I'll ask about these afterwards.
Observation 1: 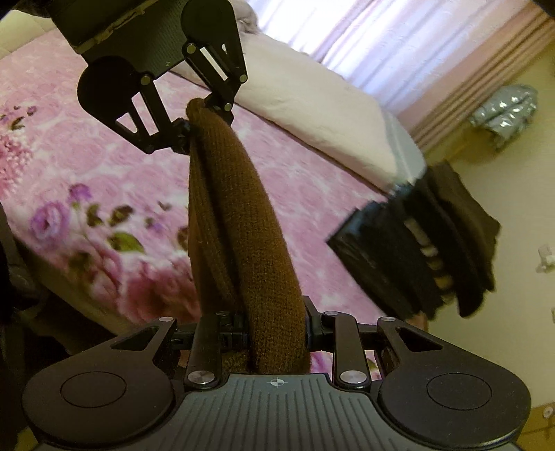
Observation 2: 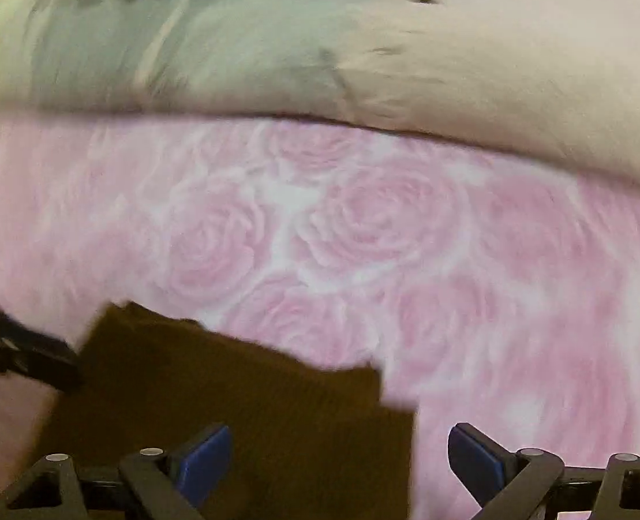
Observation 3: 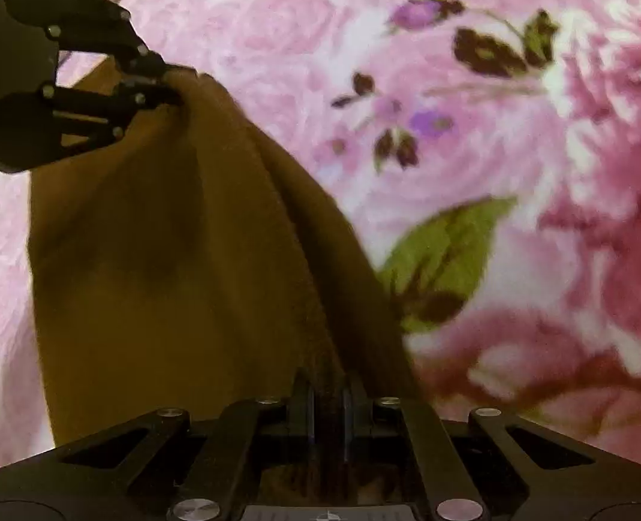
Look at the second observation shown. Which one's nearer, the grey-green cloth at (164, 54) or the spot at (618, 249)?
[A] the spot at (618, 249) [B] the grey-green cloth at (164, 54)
A

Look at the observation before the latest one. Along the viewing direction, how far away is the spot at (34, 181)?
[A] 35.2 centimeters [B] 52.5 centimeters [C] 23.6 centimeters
B

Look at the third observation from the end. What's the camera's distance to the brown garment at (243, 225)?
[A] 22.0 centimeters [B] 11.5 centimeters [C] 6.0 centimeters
B

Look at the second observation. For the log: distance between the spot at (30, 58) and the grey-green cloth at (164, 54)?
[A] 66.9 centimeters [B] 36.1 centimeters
B

